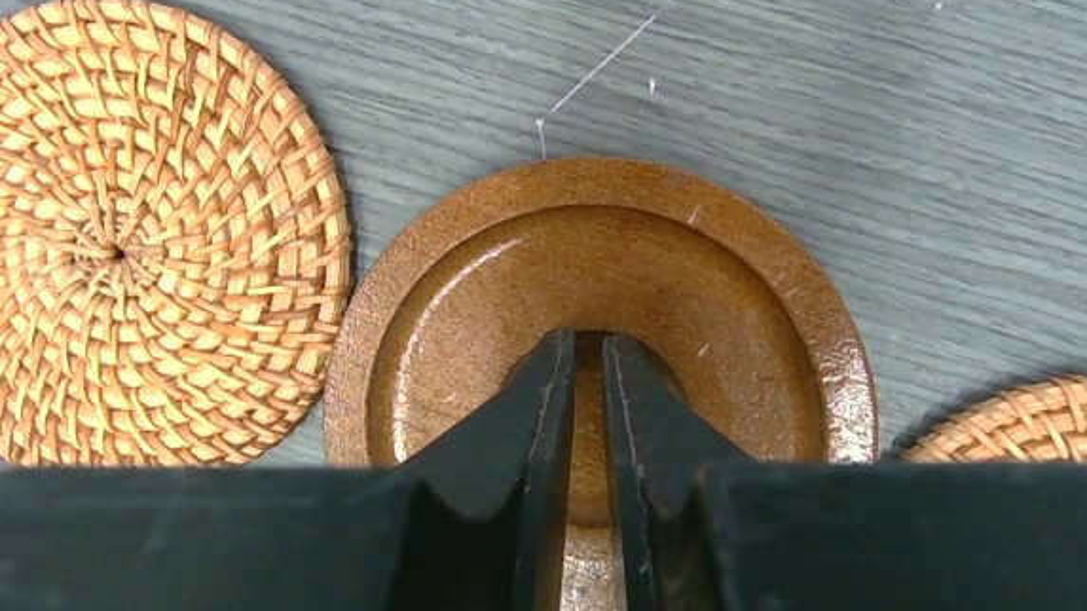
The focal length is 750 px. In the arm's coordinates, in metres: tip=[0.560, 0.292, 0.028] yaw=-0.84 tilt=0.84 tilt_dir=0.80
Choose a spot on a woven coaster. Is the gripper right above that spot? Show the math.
Woven coaster: pixel (152, 230)
Where the gripper would land: (585, 348)
Offset right in the image ≈ -0.093 m
Offset up in the image ≈ 0.024 m
Image right, in the arm's axes = (cos(yaw), sin(yaw)) = (cos(-0.84), sin(-0.84)) = (0.667, -0.745)
Image up, in the arm's axes = (-sin(yaw), cos(yaw)) = (0.745, 0.667)
Move = offset right × image right + offset up × image up = -0.093 × (0.667, -0.745) + 0.024 × (0.745, 0.667) = (-0.044, 0.085) m
New position = tip + move = (0.560, 0.292) + (-0.044, 0.085) = (0.516, 0.377) m
Distance to move = √((-0.044)² + 0.085²) = 0.096 m
Lined up (within 0.02 m)? 0.096 ≥ 0.02, so no
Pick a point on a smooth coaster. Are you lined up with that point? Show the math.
Smooth coaster: pixel (626, 251)
Where the gripper would land: (585, 348)
Offset right in the image ≈ 0.008 m
Offset up in the image ≈ 0.020 m
Image right, in the arm's axes = (cos(yaw), sin(yaw)) = (cos(-0.84), sin(-0.84)) = (0.667, -0.745)
Image up, in the arm's axes = (-sin(yaw), cos(yaw)) = (0.745, 0.667)
Move = offset right × image right + offset up × image up = 0.008 × (0.667, -0.745) + 0.020 × (0.745, 0.667) = (0.020, 0.007) m
New position = tip + move = (0.560, 0.292) + (0.020, 0.007) = (0.580, 0.299) m
Distance to move = √(0.020² + 0.007²) = 0.021 m
Lined up (within 0.02 m)? 0.021 ≥ 0.02, so no
